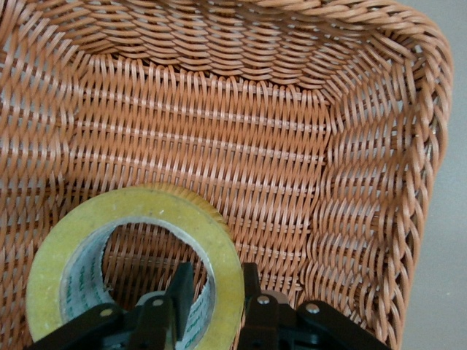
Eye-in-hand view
Question: From the wrist camera, does the basket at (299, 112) show up left or right of the gripper?
Answer: Right.

Question: State the lateral offset of the tape with respect to the gripper tips.
Answer: 7.6 cm left.

Question: What vertical correction in the tool frame aligns the tool tip with the basket?
Answer: 10.0 cm up.

Question: Estimate the camera's range to the basket.
Answer: Approx. 19.9 cm.

Question: Can you tell how far the tape is from the camera?
Answer: Approx. 14.3 cm.

